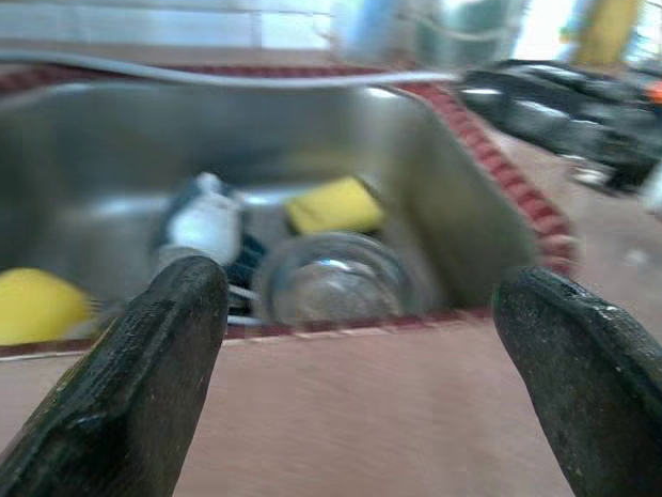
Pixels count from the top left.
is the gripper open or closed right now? It's open, with a wide gap between the two fingers.
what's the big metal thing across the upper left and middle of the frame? a stainless steel sink basin
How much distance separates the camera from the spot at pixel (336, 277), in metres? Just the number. 0.440
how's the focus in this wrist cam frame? The background is blurry, while the gripper fingers are fairly sharp.
